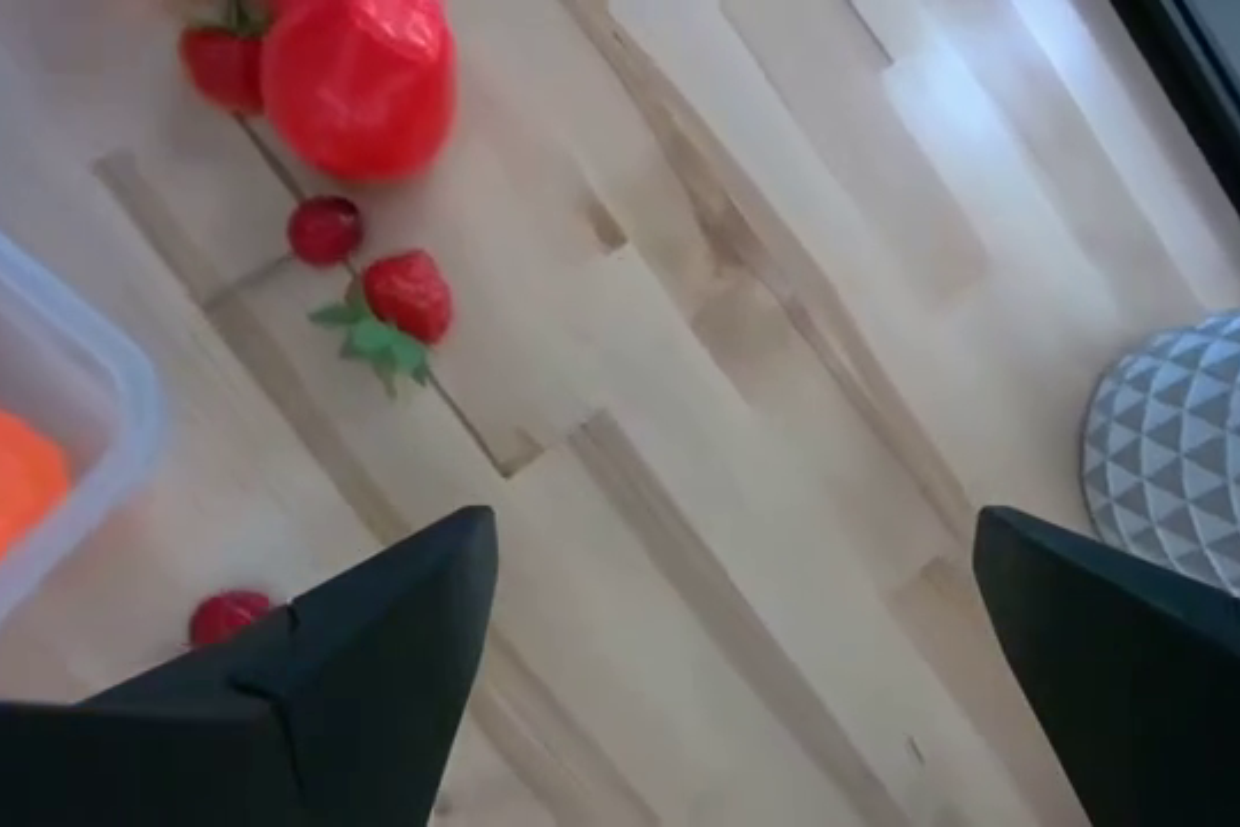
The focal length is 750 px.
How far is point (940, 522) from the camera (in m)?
0.305
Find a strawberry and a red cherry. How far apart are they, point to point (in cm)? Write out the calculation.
Strawberry: pixel (393, 313), depth ~ 22.6 cm
Red cherry: pixel (327, 221), depth ~ 23.2 cm
Gap in the image plane ~ 3.8 cm
Depth gap = 23.2 - 22.6 = 0.6 cm
Distance = sqrt(gap in the image plane**2 + depth gap**2) = sqrt(3.8**2 + 0.6**2) = 3.8 cm
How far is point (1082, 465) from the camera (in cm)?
32.5
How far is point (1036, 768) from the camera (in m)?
0.308
